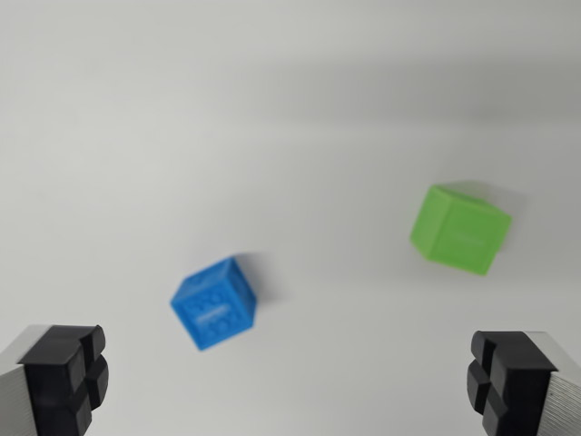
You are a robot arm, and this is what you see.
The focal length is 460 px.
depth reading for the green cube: 375 millimetres.
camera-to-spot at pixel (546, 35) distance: 389 millimetres.
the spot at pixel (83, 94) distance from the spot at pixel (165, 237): 142 millimetres.
